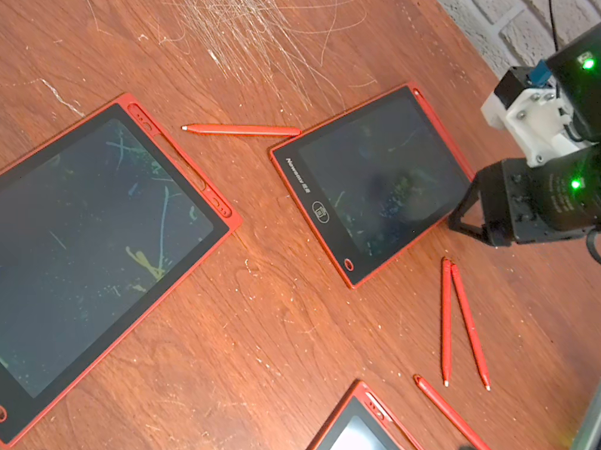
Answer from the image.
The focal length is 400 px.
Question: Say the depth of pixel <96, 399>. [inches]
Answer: Its depth is about 10.0 inches.

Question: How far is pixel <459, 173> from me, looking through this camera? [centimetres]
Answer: It's 46.8 centimetres away.

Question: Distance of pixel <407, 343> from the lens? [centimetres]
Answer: 37.3 centimetres or so.

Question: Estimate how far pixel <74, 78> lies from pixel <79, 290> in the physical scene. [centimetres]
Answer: approx 16.6 centimetres

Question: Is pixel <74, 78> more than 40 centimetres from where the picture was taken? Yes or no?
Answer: No

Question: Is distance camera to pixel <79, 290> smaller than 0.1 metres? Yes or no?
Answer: No

